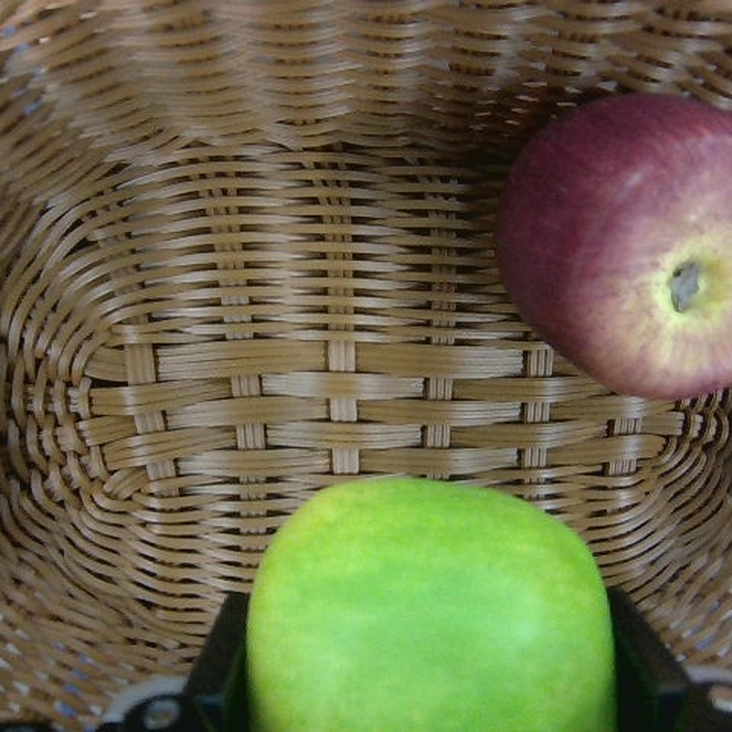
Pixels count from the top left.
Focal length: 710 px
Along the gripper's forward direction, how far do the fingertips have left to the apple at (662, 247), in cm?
1.2
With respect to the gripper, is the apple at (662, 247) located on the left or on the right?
right
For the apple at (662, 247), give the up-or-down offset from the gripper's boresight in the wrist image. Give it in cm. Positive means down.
-8.4
